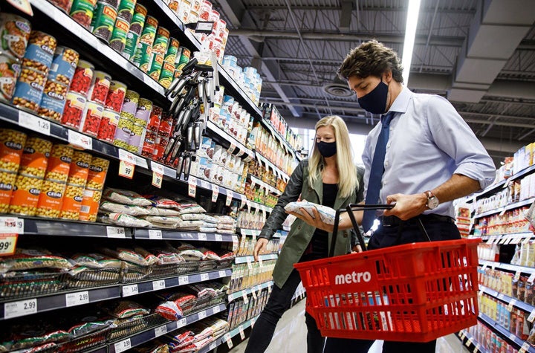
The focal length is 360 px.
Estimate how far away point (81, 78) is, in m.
1.64
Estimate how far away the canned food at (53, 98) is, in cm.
147.8
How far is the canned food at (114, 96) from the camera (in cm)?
185.6
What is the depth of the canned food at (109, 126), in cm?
177.8
